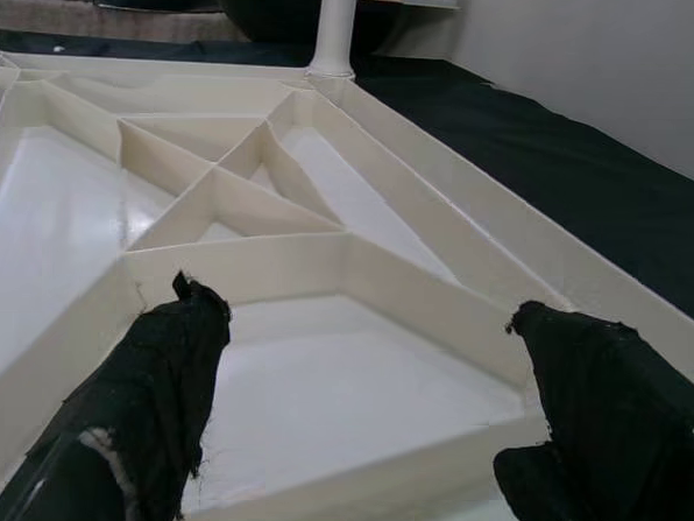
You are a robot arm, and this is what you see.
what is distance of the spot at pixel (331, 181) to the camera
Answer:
35.1 cm
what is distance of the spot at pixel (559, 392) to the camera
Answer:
8.7 cm
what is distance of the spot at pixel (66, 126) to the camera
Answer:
34.6 cm
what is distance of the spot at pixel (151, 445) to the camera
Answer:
6.6 cm
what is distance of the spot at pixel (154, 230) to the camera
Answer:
20.9 cm
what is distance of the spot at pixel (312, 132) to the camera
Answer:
43.8 cm
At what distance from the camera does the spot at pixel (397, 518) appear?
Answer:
13.4 cm
